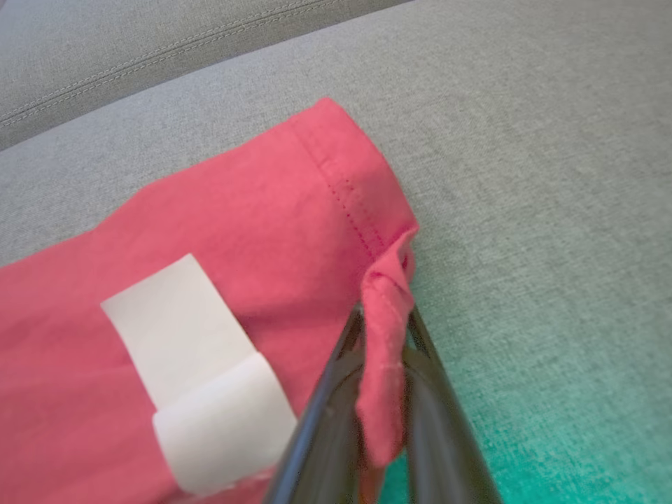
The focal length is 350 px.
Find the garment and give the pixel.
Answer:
(36, 364)

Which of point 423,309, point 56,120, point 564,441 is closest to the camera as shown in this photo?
point 564,441

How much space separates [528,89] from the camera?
145 mm

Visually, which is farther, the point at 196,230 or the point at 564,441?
the point at 196,230

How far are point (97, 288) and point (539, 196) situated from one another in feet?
0.486

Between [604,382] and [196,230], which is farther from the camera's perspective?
[196,230]

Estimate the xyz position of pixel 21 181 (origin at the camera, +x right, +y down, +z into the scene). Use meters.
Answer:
(-0.162, -0.036, 0.196)

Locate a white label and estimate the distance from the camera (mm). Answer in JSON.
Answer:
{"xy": [197, 364], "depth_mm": 93}

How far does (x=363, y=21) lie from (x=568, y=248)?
0.213 m

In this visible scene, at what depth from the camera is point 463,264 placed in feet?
0.341

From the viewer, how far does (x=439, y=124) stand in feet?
0.469

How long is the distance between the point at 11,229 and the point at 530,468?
21.9cm

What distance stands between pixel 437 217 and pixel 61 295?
12.6 centimetres

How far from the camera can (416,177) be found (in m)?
0.128

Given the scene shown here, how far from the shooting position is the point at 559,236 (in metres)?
0.102

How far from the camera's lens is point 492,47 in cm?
17.2

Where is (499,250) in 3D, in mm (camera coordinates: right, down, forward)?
(52, -1, 104)

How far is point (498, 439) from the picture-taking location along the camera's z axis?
0.076m

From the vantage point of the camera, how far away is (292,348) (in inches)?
3.86
